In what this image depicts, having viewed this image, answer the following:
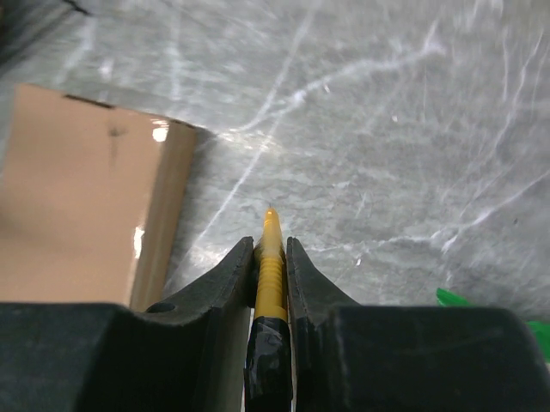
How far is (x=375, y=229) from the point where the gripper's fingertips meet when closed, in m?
0.229

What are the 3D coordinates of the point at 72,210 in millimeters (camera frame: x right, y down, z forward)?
(-215, 7, 346)

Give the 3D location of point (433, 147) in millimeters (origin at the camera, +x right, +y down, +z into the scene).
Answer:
(153, -57, 337)

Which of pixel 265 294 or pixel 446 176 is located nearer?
pixel 265 294

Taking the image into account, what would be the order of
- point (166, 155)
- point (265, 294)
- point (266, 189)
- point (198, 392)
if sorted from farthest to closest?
1. point (266, 189)
2. point (166, 155)
3. point (265, 294)
4. point (198, 392)

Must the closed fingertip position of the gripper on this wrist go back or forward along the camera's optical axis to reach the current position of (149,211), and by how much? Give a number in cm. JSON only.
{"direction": "forward", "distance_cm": 18.0}

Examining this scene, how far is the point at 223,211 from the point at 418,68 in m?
0.254

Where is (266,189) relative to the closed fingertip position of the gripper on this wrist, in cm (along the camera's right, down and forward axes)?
(-1.1, -3.5, 22.3)

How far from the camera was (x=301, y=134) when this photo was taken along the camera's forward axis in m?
0.361

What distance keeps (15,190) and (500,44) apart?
51.6 centimetres

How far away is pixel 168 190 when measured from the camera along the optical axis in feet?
1.146

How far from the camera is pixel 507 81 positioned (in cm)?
32.1

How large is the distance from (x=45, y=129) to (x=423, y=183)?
0.392m

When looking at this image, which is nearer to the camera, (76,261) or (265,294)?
(265,294)

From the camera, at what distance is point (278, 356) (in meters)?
0.080

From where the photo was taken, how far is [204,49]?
1.229 feet

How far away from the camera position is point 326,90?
35.3 centimetres

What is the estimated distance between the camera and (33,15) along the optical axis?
16.16 inches

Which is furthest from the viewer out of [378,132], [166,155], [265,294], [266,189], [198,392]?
[266,189]

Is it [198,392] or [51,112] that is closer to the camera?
[198,392]

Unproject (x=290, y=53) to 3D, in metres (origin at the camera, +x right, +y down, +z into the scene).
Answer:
(0.010, -0.160, 0.357)

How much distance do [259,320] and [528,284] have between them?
1.145 ft

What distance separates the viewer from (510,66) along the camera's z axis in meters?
0.320

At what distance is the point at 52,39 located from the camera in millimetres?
409

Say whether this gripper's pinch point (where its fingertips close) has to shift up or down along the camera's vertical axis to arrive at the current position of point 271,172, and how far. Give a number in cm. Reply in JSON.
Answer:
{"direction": "up", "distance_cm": 5.2}

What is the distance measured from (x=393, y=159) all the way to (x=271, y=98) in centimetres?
14.4

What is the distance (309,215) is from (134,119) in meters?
0.201
